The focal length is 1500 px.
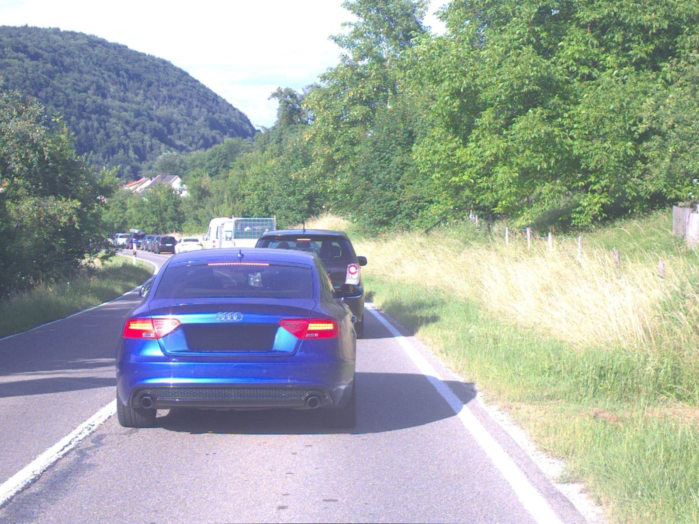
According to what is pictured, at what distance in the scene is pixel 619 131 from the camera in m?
41.4

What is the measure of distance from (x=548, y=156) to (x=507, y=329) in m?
21.5

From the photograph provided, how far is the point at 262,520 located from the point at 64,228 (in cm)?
3325

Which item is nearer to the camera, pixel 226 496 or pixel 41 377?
pixel 226 496

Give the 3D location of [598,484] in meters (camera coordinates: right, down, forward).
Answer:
(1.52, 1.35, 9.17)

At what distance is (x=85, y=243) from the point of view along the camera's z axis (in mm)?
44454

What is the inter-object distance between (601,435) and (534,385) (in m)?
3.27

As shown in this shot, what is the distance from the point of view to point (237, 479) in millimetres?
9260

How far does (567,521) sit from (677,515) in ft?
1.93

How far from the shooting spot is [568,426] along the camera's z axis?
38.1 ft

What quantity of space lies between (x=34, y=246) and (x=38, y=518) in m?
30.9

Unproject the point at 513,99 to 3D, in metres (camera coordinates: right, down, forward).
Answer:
(4.67, -4.61, 42.71)

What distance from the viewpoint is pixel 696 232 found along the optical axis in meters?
35.0

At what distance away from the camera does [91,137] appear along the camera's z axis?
44.6 metres

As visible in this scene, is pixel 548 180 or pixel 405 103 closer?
pixel 548 180

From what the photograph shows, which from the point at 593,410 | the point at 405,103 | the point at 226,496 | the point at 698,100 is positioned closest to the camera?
the point at 226,496

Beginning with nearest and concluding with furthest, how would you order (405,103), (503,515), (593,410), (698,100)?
1. (503,515)
2. (593,410)
3. (698,100)
4. (405,103)

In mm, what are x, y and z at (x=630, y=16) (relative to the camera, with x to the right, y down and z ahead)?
(8504, -7370, 45393)

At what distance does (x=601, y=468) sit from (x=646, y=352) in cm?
569

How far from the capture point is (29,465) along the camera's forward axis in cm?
972

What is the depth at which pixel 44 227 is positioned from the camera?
38.8 meters

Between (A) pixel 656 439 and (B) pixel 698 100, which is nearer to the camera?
(A) pixel 656 439

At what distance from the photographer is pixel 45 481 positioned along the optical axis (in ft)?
29.9
